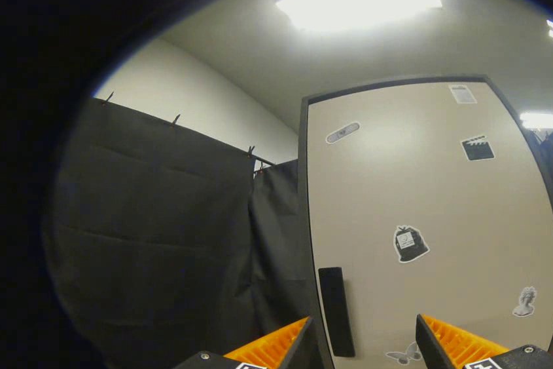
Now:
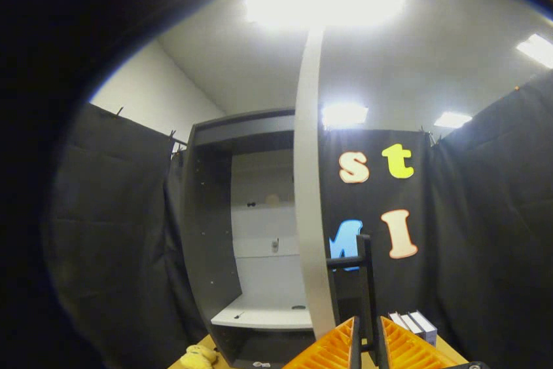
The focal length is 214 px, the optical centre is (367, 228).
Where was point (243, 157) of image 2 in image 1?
hidden
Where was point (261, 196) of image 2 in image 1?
hidden
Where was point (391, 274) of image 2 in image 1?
hidden
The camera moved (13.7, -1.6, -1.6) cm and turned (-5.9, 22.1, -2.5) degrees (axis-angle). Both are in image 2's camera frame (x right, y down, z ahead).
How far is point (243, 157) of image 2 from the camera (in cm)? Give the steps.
Same point in image 1: hidden, so can't triangulate
Depth by eye ≈ 69.7 cm
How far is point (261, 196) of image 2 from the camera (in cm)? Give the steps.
Same point in image 1: hidden, so can't triangulate
Depth by eye ≈ 70.3 cm
